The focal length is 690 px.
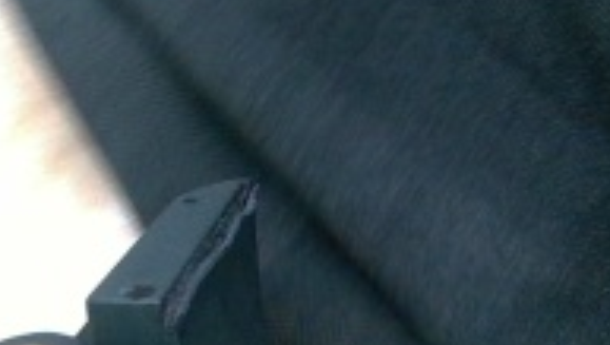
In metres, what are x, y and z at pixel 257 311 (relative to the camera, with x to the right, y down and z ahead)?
(-0.007, 0.021, 0.102)

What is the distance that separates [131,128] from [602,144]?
0.311ft

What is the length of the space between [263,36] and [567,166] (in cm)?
6.7

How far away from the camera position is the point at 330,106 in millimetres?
132

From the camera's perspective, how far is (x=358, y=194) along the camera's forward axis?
0.399ft

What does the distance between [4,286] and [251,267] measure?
0.065 metres

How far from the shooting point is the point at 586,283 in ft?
0.329

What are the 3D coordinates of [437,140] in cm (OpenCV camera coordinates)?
(2.3, -0.5, 12.0)

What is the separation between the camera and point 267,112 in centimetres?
13.6

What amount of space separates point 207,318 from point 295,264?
4.4cm

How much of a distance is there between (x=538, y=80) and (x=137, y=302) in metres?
0.076

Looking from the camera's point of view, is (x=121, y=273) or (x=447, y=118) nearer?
(x=121, y=273)

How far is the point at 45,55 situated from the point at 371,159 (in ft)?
0.276

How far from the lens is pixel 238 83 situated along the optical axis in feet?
0.465

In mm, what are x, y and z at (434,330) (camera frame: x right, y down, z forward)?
(21, 26, 108)

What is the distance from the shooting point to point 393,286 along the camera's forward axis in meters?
0.113

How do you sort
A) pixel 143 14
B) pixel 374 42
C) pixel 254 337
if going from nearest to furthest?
pixel 254 337
pixel 374 42
pixel 143 14

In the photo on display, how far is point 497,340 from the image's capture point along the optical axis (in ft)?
0.334

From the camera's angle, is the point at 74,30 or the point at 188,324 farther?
the point at 74,30

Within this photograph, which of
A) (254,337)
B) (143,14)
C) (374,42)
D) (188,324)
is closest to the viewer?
(188,324)

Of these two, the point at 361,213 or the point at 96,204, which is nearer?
the point at 361,213

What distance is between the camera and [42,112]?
0.158 m

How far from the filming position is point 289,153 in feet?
0.429
